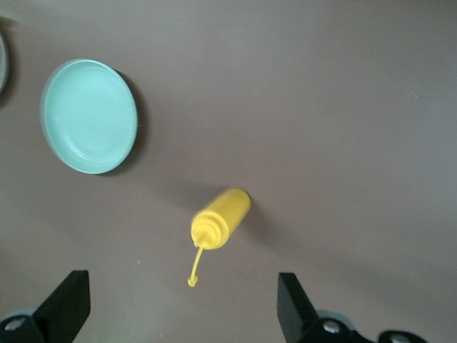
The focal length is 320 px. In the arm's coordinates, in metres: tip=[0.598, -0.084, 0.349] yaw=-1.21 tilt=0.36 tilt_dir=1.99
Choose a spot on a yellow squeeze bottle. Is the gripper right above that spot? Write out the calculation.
Yellow squeeze bottle: at (217, 221)
Spot straight below the gripper: (280, 170)
Gap right in the image ≈ -0.054 m
Gap up in the image ≈ -0.041 m
Image right, in the arm's axes = (cos(yaw), sin(yaw)) = (cos(-1.21), sin(-1.21)) = (0.353, -0.936)
Image up, in the arm's axes = (-sin(yaw), cos(yaw)) = (0.936, 0.353)
Move = gap right × image right + gap up × image up = -0.054 × (0.353, -0.936) + (-0.041) × (0.936, 0.353) = (-0.057, 0.036) m
New position = tip + move = (0.598, -0.084) + (-0.057, 0.036) = (0.541, -0.048) m
Distance to move = √((-0.057)² + 0.036²) = 0.067 m
Lined up (within 0.02 m)? 0.067 ≥ 0.02, so no
